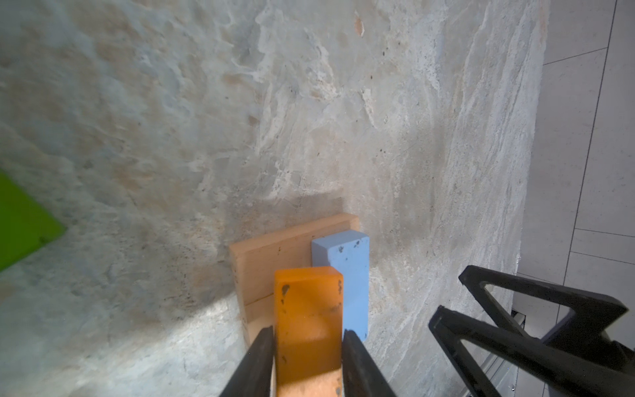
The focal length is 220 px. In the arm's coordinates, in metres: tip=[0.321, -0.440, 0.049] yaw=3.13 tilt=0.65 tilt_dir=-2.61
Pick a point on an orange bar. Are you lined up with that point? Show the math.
Orange bar: pixel (307, 288)
Spot straight below the gripper: (304, 340)
Gap right in the image ≈ -0.003 m
Gap up in the image ≈ 0.025 m
Image right, in the arm's axes = (cos(yaw), sin(yaw)) = (cos(3.13), sin(3.13)) = (-1.000, 0.012)
Image up, in the arm's axes = (-sin(yaw), cos(yaw)) = (-0.012, -1.000)
Move = gap right × image right + gap up × image up = -0.003 × (-1.000, 0.012) + 0.025 × (-0.012, -1.000) = (0.003, -0.025) m
New position = tip + move = (0.321, -0.440) + (0.003, -0.025) = (0.324, -0.465) m
Distance to move = √(0.003² + (-0.025)²) = 0.025 m
Lined up (within 0.02 m)? 0.025 ≥ 0.02, so no
